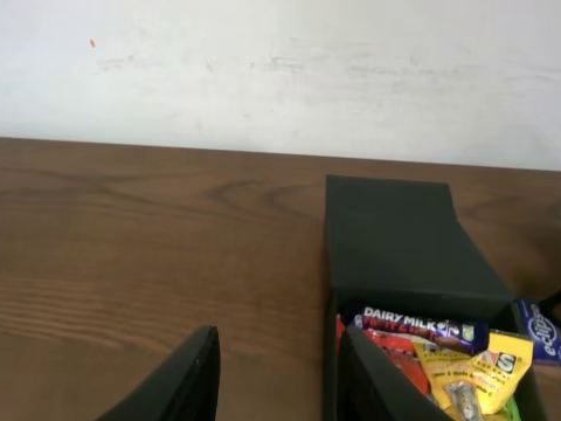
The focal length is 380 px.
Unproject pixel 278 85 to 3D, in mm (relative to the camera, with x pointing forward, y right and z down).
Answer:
(598, -3, -196)

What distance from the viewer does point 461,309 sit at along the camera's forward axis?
16.73 inches

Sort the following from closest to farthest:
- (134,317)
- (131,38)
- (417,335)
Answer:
(417,335), (134,317), (131,38)

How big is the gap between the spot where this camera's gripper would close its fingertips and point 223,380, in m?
0.380

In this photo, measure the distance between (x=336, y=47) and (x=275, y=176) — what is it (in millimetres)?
216

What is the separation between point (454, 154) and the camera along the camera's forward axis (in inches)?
26.09

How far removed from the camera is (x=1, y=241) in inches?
21.48

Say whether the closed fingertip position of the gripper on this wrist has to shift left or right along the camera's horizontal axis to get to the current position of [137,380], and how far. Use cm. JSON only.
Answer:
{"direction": "left", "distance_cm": 16.3}

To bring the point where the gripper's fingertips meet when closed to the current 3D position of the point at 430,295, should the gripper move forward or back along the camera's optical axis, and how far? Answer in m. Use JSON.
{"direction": "forward", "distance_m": 0.322}

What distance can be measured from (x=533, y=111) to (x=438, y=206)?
211mm

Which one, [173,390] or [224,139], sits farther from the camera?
[224,139]

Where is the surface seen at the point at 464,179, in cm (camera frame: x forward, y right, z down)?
(63.1, 30.6, -5.2)

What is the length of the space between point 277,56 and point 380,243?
0.311 m

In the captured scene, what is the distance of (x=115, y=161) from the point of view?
2.127 feet

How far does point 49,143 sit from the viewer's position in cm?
67.6

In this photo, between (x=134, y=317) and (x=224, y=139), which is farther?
(x=224, y=139)

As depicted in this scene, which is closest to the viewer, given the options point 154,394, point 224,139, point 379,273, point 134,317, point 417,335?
point 154,394

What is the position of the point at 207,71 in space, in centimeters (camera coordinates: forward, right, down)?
(59.2, -11.4, -21.7)

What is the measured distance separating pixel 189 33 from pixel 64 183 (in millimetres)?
315

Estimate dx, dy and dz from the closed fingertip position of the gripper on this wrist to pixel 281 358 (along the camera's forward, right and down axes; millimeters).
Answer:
(354, 3, 142)

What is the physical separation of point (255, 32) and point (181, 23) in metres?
0.107

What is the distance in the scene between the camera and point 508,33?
0.515 metres

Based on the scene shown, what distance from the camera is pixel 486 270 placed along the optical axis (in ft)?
1.497

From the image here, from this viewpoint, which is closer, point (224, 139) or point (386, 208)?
point (386, 208)

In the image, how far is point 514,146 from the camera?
64.0 centimetres

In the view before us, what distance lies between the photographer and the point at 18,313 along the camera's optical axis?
47.9cm

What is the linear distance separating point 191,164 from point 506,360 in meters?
0.517
